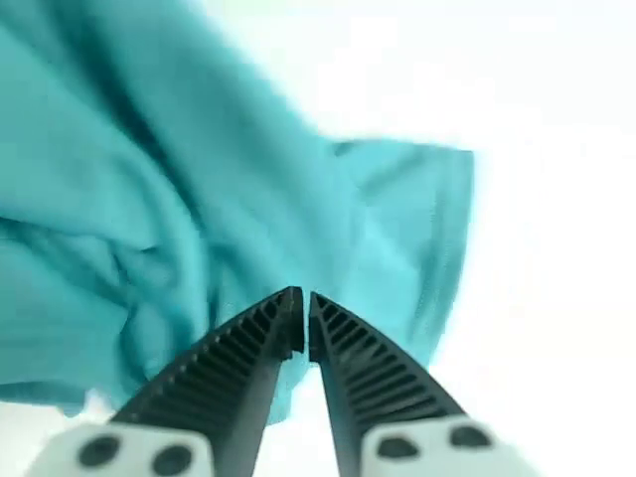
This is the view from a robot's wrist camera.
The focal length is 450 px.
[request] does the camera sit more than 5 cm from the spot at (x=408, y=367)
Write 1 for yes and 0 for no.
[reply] 1
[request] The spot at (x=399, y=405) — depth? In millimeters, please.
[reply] 86 mm
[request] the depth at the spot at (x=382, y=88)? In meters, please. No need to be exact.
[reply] 0.21 m
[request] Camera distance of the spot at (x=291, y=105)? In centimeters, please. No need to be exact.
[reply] 20 cm
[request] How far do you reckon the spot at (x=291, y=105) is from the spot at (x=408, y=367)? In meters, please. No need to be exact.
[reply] 0.14 m
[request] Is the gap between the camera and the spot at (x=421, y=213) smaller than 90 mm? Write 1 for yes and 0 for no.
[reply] 0
